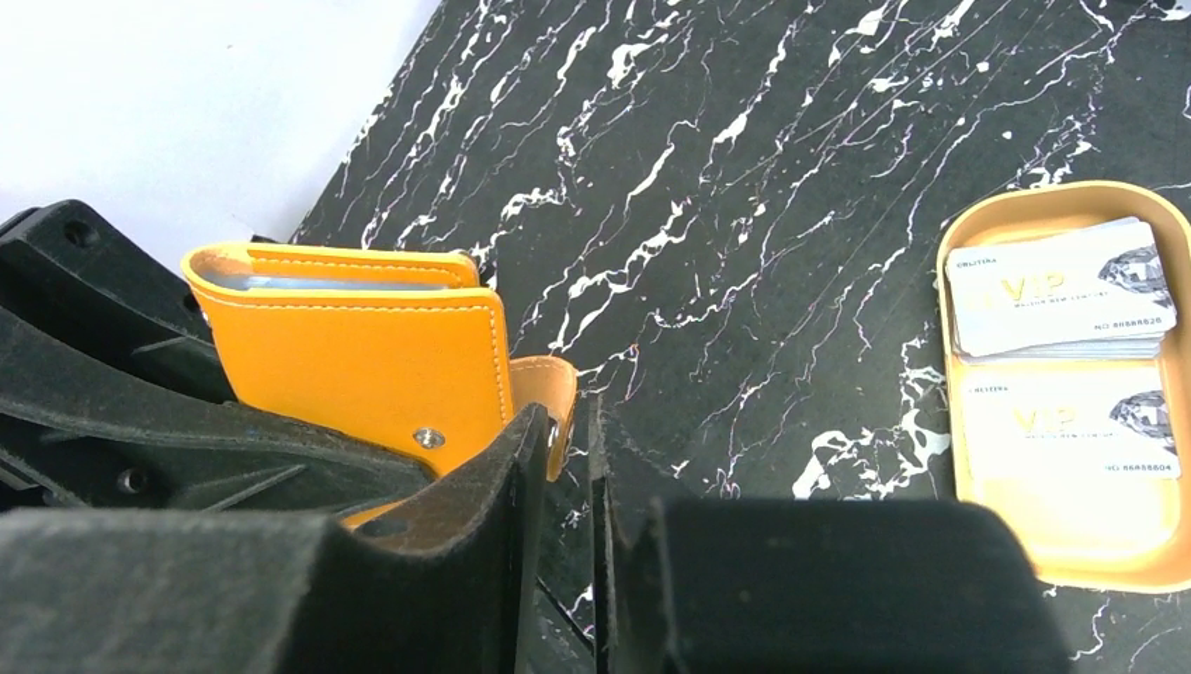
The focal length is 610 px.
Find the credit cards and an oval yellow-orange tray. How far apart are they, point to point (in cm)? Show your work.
Credit cards: at (1059, 288), depth ≈ 30.3 cm
Oval yellow-orange tray: at (969, 465), depth ≈ 32.0 cm
Offset in the image plane ≈ 9.9 cm
Depth offset = 32.0 − 30.3 = 1.7 cm
Distance = √(offset in the image plane² + depth offset²) = √(9.9² + 1.7²) = 10.0 cm
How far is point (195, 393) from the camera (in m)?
0.179
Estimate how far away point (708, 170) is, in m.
0.443
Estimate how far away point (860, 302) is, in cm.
37.4
